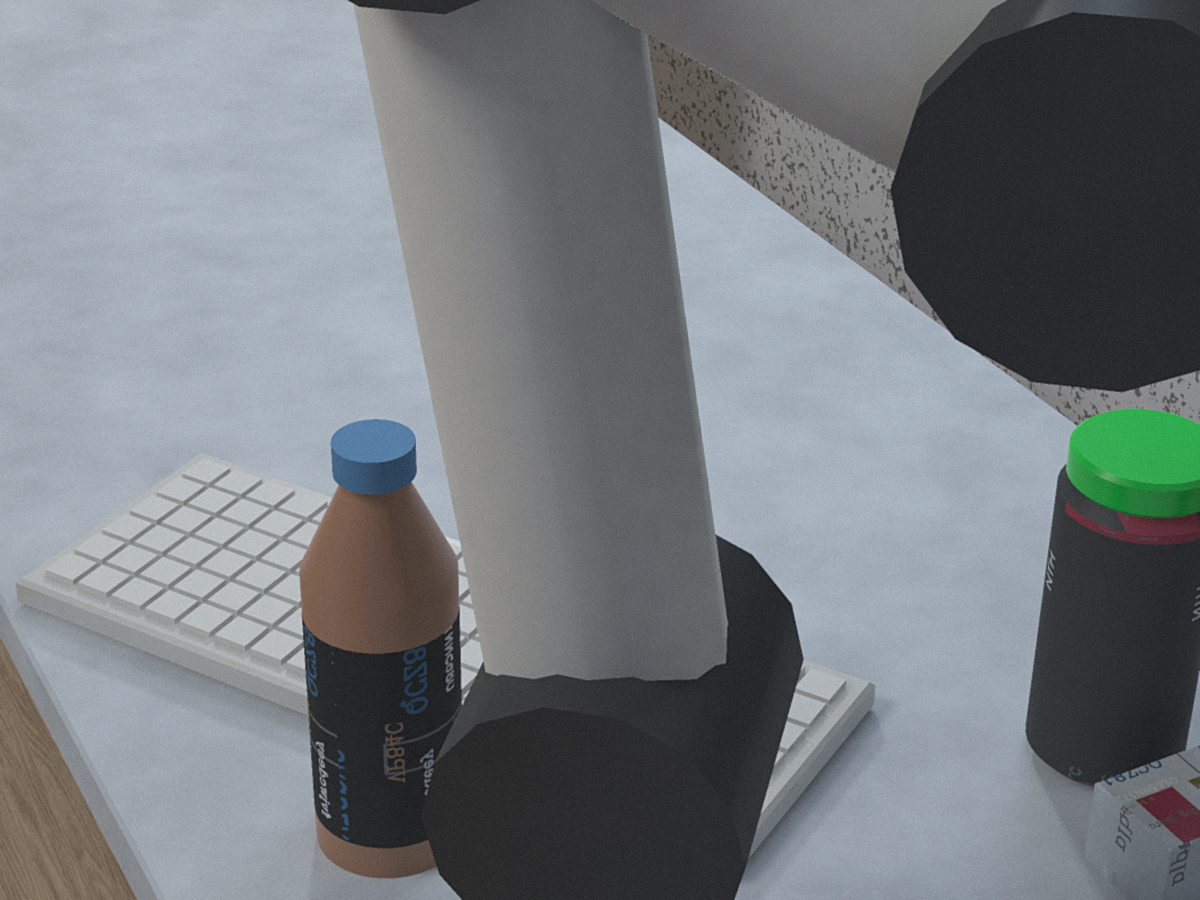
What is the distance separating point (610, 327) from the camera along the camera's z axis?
0.636 meters

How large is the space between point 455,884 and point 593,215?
220 mm

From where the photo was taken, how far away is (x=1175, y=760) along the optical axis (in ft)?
2.977

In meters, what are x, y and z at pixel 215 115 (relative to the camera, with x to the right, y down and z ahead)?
(-0.248, -0.216, 1.527)

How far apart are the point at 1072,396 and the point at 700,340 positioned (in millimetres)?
423

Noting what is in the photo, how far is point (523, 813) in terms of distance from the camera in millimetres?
696

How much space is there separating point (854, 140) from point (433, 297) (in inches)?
4.92

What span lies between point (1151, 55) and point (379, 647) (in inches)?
15.91

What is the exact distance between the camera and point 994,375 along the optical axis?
1243mm

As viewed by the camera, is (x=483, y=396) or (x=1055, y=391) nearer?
(x=483, y=396)

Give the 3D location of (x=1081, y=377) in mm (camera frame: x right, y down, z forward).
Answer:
(118, -18, 580)

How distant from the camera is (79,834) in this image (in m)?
2.066

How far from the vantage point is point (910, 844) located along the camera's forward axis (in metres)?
0.921

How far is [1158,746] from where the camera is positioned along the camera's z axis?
3.072 feet

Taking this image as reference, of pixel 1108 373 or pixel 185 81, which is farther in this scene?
pixel 185 81

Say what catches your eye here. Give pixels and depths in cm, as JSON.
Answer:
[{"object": "jar", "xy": [1120, 598], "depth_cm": 89.8}]

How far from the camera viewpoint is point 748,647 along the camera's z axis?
0.729 meters

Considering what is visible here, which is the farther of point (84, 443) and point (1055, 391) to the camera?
point (1055, 391)
